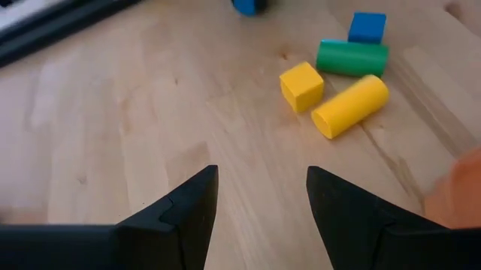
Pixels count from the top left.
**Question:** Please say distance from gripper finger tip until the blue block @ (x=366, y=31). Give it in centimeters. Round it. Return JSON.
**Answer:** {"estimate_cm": 19}

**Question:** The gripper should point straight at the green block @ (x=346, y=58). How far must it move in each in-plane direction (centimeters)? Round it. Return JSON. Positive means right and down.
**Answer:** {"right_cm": 9, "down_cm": -5}

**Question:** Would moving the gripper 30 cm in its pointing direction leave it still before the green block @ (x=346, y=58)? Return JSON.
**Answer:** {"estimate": false}

